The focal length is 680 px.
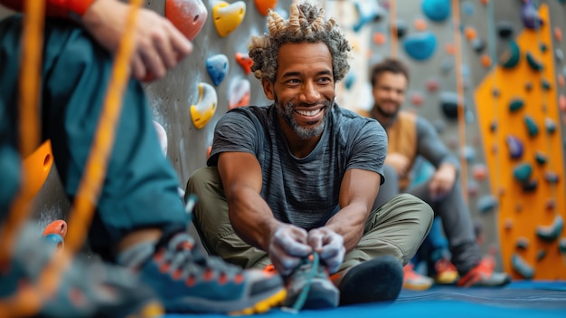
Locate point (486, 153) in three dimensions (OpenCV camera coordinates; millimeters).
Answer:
(1143, -30, 3838)

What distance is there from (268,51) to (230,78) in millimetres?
536

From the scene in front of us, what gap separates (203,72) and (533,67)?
8.23ft

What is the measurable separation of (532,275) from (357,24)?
1.67 metres

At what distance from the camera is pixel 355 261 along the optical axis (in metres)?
1.36

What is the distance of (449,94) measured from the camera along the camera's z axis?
389cm

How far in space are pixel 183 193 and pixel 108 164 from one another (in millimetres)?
1023

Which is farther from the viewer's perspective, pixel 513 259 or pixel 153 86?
pixel 513 259

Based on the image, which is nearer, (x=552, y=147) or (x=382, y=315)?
(x=382, y=315)

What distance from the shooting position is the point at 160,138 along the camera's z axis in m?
1.70

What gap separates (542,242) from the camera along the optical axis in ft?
12.5

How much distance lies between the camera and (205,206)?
1585mm

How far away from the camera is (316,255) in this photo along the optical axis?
1.14m

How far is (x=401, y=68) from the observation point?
3154 millimetres

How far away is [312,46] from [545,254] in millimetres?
2724

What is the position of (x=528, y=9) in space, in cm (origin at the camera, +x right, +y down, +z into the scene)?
(142, -87, 397)

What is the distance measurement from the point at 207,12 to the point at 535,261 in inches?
102

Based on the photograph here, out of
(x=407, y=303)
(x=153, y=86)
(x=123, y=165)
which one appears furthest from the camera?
(x=153, y=86)

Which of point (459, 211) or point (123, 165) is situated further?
point (459, 211)

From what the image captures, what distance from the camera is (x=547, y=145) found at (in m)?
3.91

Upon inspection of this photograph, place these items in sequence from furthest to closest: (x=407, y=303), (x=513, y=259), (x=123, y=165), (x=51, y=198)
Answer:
(x=513, y=259) > (x=51, y=198) > (x=407, y=303) > (x=123, y=165)

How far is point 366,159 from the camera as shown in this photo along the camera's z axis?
1518 mm

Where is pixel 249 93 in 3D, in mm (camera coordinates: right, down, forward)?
(-115, -227, 2385)
